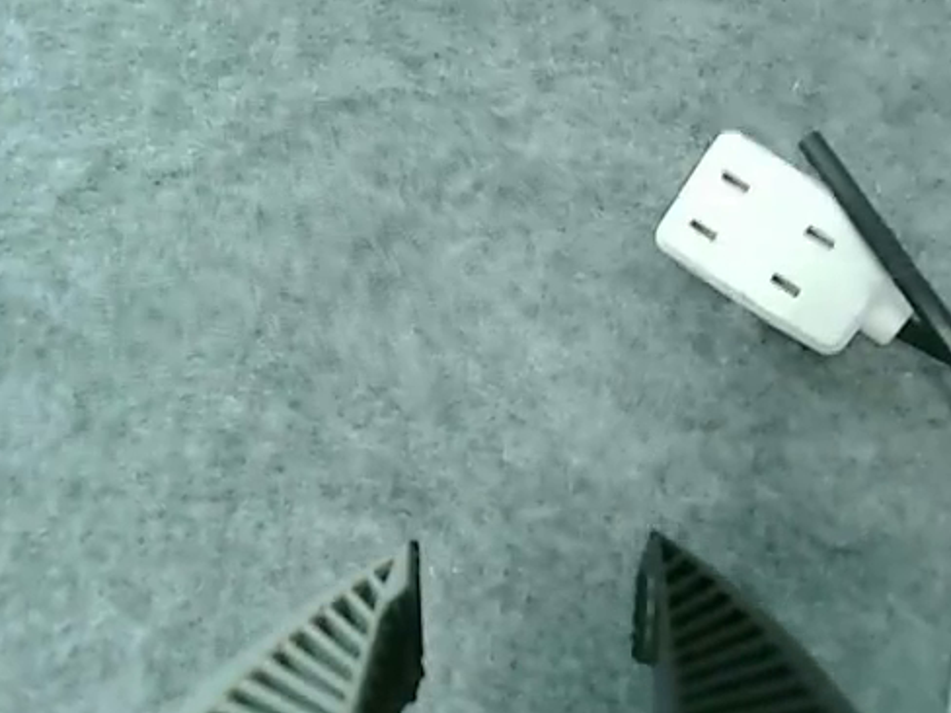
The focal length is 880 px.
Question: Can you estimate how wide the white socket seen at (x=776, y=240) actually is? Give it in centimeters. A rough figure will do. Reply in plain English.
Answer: Somewhere near 3 cm.

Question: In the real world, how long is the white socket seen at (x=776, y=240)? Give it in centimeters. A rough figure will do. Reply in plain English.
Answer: I'd guess 6 cm.

